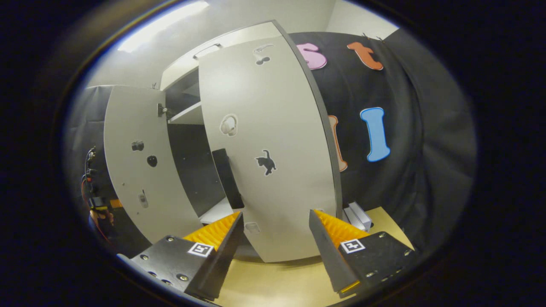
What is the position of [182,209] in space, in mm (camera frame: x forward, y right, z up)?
(372, -318, -208)

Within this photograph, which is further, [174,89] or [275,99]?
[174,89]

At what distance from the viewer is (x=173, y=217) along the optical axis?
0.317 meters

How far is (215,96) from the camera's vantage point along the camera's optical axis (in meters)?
0.278

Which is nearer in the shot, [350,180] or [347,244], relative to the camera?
[347,244]

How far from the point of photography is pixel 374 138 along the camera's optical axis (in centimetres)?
59.5

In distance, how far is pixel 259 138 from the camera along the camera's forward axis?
286 millimetres

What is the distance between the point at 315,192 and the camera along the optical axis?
29.4 cm

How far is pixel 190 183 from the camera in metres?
0.456

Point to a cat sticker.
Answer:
[265, 162]

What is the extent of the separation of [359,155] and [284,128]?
56.6 cm

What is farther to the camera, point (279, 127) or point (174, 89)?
point (174, 89)

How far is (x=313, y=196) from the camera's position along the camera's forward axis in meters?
0.295

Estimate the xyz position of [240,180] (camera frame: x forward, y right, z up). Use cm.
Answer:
(30.0, -7.6, -6.0)

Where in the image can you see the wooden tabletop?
[281,283]

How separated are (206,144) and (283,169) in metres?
0.491

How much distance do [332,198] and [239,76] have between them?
0.394m

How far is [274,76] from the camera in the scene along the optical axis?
264mm

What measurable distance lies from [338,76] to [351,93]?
12.6cm

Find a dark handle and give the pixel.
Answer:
(227, 177)

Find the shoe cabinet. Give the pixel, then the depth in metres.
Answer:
[187,115], 0.408 metres
